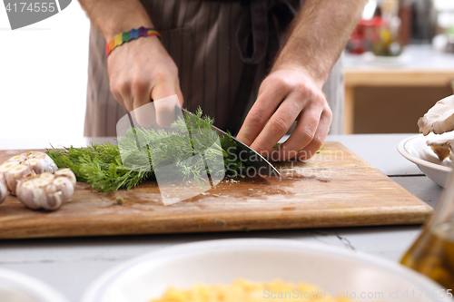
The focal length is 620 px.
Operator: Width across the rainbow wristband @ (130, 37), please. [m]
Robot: 0.010 m
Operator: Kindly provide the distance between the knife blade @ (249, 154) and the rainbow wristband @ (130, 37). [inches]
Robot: 10.1 in
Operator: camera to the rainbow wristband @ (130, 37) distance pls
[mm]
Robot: 837 mm
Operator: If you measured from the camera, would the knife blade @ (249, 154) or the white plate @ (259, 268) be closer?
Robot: the white plate
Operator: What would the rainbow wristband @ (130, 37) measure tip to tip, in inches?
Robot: 2.8 in
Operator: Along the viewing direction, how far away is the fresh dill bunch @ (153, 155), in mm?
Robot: 698 mm
